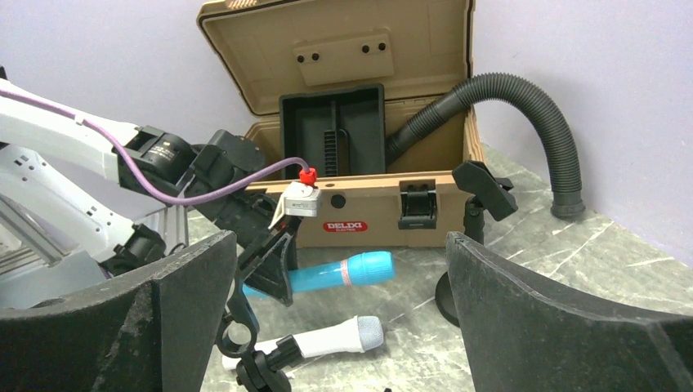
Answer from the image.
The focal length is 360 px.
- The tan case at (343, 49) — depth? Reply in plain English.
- Estimated at 62 centimetres.
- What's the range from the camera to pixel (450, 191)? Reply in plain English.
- Estimated at 49 centimetres.
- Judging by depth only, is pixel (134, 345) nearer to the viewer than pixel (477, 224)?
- Yes
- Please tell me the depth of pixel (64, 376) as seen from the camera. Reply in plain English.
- Approximately 6 centimetres.
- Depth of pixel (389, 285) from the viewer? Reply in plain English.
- Depth: 58 centimetres.
